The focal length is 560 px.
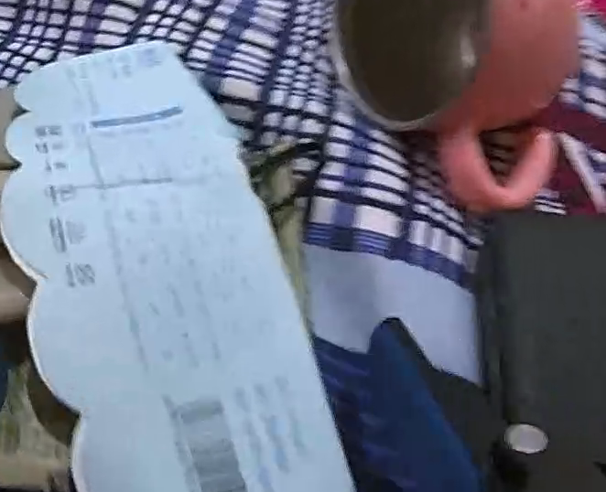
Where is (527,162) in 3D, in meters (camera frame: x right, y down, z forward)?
(0.076, -0.025, 0.176)

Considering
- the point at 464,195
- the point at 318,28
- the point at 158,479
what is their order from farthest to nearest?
the point at 318,28
the point at 464,195
the point at 158,479

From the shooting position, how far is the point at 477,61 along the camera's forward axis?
142 mm

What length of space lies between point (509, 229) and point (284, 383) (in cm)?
8.1

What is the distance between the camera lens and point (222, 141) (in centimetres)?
12.6

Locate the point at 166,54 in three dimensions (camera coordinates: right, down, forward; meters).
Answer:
(-0.040, -0.057, 0.157)

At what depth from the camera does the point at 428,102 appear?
0.163 meters

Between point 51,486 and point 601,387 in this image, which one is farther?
point 601,387

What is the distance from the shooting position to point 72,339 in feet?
0.328

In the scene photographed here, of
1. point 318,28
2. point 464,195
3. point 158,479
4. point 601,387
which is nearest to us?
point 158,479

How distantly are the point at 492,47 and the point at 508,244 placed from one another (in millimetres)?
53

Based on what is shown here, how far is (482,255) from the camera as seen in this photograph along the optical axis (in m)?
0.153

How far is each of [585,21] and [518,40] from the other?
0.135 m

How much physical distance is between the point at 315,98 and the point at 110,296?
10.0 cm

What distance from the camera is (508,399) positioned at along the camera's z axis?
128mm

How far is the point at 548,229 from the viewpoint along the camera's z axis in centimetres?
15.3

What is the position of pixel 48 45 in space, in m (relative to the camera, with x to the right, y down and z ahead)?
(-0.087, -0.069, 0.173)

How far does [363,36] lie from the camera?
185 millimetres

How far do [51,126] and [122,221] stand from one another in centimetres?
3.7

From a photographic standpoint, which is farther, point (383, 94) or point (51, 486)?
point (383, 94)

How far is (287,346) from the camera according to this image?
0.367 feet

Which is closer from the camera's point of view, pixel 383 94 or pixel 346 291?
pixel 346 291

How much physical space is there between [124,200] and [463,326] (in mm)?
93
